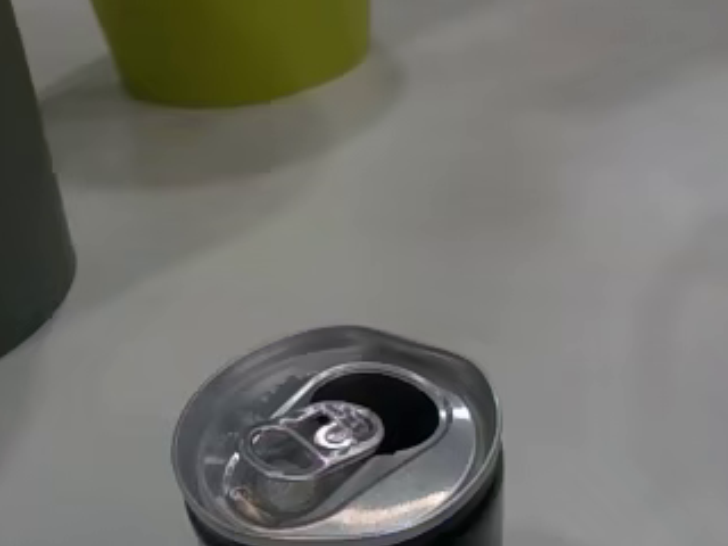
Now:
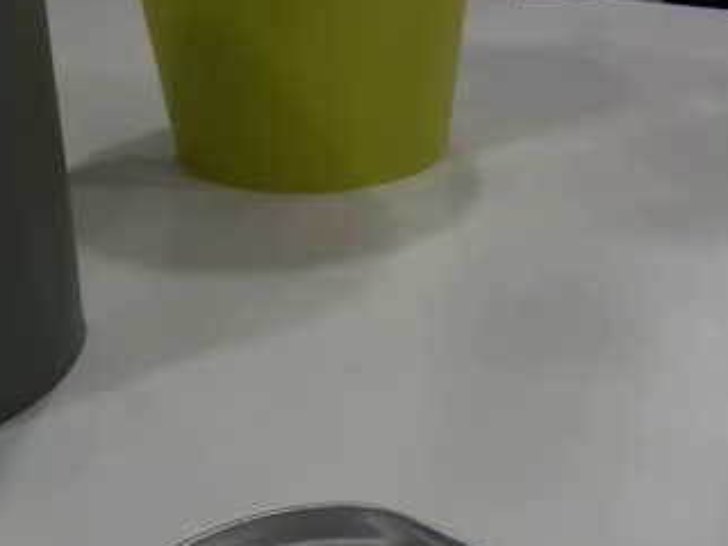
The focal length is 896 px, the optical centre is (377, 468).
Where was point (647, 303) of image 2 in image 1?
[560, 169]
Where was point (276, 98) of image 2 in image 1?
[206, 18]
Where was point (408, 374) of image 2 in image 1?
[360, 257]
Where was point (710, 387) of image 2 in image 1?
[616, 236]
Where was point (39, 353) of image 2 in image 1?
[43, 279]
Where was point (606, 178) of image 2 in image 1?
[518, 56]
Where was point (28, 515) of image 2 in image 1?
[64, 412]
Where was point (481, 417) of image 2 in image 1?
[426, 285]
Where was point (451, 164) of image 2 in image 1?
[375, 60]
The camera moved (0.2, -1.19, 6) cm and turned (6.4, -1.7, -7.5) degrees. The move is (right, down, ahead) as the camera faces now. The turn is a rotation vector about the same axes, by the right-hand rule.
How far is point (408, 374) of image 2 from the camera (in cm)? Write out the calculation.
In image 1: (360, 257)
Lens distortion: small
Without the rotation = (360, 257) rotated by (-6.4, 1.7, 7.5) degrees = (407, 361)
Shift in y = 361 − 374 = -13 px
Pixels from centre = 361 − 468 = -107 px
Depth = (focal length × move down − pixels from centre × move ahead) ÷ shift = (896 × (-1.19) − (-107) × 6) ÷ (-13) = (-1066.24 − (-642)) ÷ (-13) = -424.24 ÷ (-13) = 32.6 cm
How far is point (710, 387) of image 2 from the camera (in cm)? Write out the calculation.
In image 1: (616, 236)
Lens distortion: small
Without the rotation = (616, 236) rotated by (-6.4, 1.7, 7.5) degrees = (661, 373)
Shift in x = 661 − 710 = -49 px
Pixels from centre = 661 − 377 = 284 px
Depth = (focal length × move right − pixels from centre × move ahead) ÷ shift = (896 × 0.2 − 284 × 6) ÷ (-49) = (179.2 − 1704) ÷ (-49) = -1524.8 ÷ (-49) = 31.1 cm
